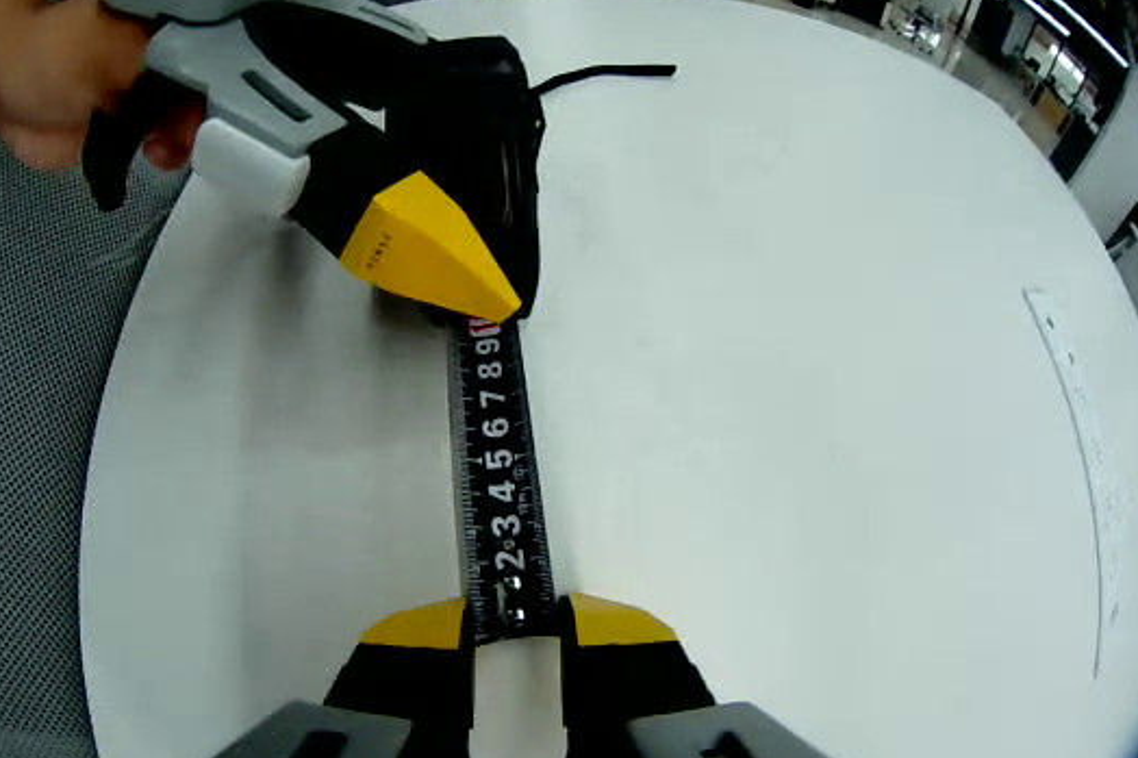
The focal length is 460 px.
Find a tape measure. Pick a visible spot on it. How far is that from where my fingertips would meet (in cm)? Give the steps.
Where the fingertips would meet: pixel (532, 591), depth ≈ 12.5 cm
Tape measure: pixel (507, 572), depth ≈ 11.2 cm
Forward = object depth - fingertip depth = 11.2 - 12.5 = -1.3 cm
Right of the fingertips ≈ -0.7 cm
Down from the fingertips ≈ -1.2 cm
Distance = sqrt(forward^2 + right^2 + down^2) = sqrt((-1.3)^2 + (-0.7)^2 + (-1.2)^2) = 1.9 cm
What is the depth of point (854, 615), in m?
0.108
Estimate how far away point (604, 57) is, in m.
0.256
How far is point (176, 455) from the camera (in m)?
0.146
